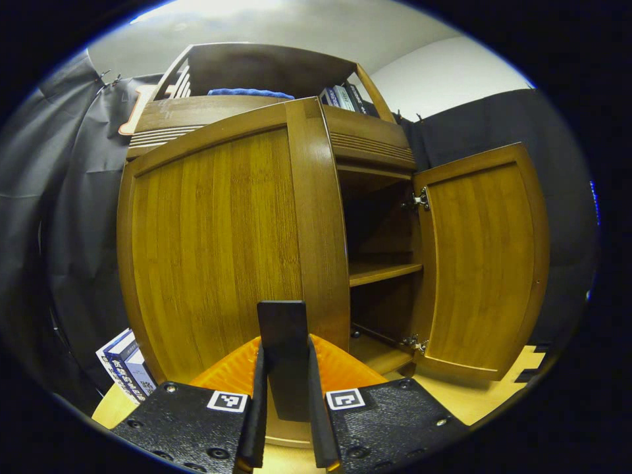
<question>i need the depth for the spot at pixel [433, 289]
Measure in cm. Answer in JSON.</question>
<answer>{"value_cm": 39.3}</answer>
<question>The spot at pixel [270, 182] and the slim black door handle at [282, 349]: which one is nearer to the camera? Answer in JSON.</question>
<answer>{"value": "slim black door handle at [282, 349]"}</answer>
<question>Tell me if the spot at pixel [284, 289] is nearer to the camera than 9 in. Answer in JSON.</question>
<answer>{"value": true}</answer>
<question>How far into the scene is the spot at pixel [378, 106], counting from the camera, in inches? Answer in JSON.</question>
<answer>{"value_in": 18.9}</answer>
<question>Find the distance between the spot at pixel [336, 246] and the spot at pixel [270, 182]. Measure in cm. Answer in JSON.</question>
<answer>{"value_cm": 8.1}</answer>
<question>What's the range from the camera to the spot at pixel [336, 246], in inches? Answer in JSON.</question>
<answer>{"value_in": 6.4}</answer>
